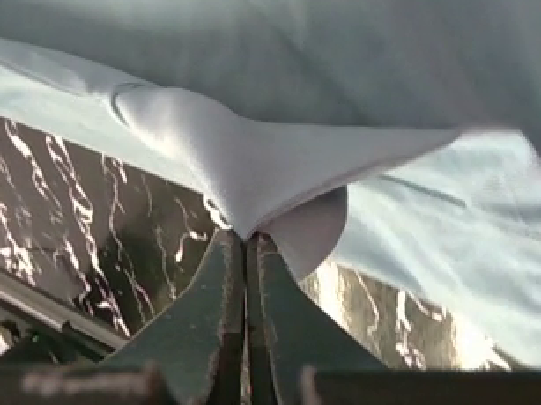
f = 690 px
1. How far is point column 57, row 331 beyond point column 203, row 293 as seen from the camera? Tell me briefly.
Point column 57, row 331 sits deeper in the scene than point column 203, row 293, by 607 millimeters.
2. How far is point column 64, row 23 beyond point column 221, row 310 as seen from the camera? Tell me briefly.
Point column 64, row 23 sits deeper in the scene than point column 221, row 310, by 341 millimeters.
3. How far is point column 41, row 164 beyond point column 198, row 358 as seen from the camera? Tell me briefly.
Point column 41, row 164 sits deeper in the scene than point column 198, row 358, by 479 millimeters.
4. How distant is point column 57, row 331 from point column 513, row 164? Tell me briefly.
Taking depth into account, point column 513, row 164 and point column 57, row 331 are 553 millimeters apart.
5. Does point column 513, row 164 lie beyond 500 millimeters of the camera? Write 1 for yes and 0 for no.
0
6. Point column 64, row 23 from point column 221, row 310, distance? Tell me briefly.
From point column 64, row 23 to point column 221, row 310 it is 387 millimeters.
